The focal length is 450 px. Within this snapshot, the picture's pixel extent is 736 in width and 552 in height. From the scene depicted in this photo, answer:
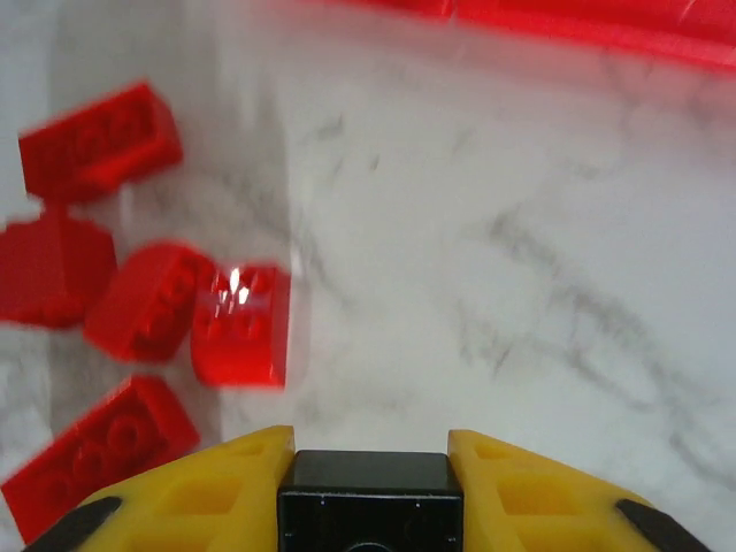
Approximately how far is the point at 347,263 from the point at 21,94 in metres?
0.200

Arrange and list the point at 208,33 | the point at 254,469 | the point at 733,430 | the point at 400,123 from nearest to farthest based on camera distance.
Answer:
the point at 254,469 → the point at 733,430 → the point at 400,123 → the point at 208,33

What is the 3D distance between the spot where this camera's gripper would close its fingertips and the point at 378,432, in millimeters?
78

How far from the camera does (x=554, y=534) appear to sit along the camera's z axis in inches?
2.24

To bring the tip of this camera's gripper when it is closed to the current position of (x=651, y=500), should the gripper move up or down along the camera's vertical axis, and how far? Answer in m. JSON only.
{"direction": "down", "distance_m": 0.038}

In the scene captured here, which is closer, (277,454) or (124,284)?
(277,454)

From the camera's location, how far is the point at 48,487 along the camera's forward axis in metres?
0.159

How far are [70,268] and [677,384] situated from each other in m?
0.226

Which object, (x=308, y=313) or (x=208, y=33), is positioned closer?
(x=308, y=313)

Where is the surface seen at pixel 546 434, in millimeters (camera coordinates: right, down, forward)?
(63, 54, 159)

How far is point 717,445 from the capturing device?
150mm

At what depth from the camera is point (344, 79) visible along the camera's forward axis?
8.01 inches

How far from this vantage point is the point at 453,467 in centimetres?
8.3

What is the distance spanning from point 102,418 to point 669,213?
0.225 metres

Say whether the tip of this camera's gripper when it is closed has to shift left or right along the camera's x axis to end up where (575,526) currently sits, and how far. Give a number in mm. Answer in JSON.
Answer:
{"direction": "right", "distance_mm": 26}

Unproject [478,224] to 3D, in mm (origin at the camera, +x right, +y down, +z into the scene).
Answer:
(44, -22, 179)

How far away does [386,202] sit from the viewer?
187 millimetres

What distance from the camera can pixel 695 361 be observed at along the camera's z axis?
15.6 cm

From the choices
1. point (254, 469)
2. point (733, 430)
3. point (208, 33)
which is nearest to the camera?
point (254, 469)

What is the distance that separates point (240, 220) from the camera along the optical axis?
19.7 cm

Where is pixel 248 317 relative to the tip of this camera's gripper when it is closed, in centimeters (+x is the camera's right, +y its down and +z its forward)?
(-4.4, -2.2, 7.1)

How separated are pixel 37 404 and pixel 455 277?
0.186 meters

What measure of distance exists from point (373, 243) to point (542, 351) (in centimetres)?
7.7

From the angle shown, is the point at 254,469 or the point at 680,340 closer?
the point at 254,469

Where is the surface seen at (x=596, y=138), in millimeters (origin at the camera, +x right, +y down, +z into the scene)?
(91, -56, 179)

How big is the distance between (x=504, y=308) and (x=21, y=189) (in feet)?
0.767

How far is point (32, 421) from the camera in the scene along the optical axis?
0.192 metres
